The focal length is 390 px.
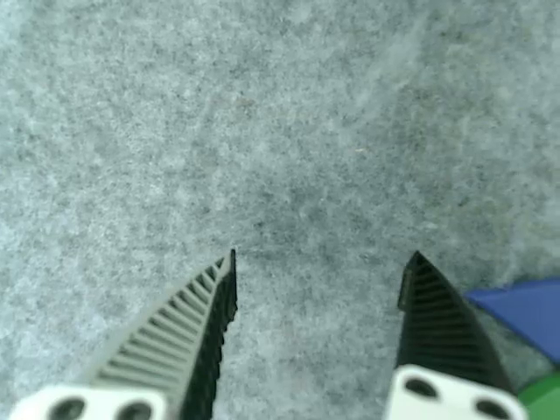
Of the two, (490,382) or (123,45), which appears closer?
(490,382)

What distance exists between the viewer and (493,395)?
0.236ft

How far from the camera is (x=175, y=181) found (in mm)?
138

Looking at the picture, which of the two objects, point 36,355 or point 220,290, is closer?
point 220,290

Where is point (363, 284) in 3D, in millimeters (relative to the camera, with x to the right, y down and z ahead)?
(30, 27, 143)

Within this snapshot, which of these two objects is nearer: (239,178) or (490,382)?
(490,382)

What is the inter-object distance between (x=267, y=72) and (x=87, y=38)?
0.200 feet

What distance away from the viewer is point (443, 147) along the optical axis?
0.137 metres

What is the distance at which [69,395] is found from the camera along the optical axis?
0.072 meters

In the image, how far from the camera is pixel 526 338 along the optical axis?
139 millimetres

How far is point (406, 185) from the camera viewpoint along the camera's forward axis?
0.139 metres

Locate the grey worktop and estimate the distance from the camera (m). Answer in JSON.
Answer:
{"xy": [263, 131], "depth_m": 0.136}

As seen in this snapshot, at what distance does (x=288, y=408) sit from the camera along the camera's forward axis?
0.147m

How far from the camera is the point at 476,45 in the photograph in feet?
0.440

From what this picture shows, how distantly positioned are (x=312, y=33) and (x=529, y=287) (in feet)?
0.371

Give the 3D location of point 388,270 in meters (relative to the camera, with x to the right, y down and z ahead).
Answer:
(0.039, 0.021, 0.142)

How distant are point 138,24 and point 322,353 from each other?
131 mm

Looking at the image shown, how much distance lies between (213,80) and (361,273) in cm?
8.5
